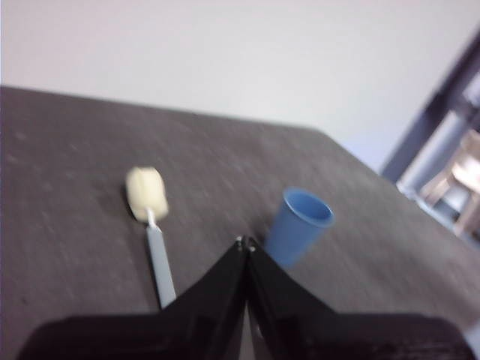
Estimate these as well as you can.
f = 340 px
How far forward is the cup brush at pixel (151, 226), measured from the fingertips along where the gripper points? Approximately 31.0 cm
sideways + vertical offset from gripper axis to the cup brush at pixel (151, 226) Left by 13.1 cm / down by 15.6 cm
